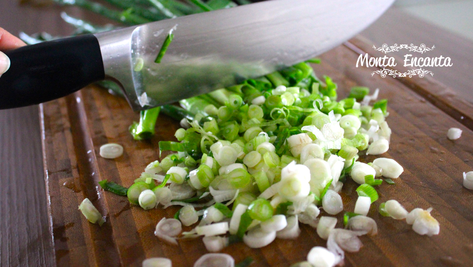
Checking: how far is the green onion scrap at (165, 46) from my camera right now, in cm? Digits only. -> 29.2
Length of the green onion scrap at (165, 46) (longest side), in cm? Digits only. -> 2.2
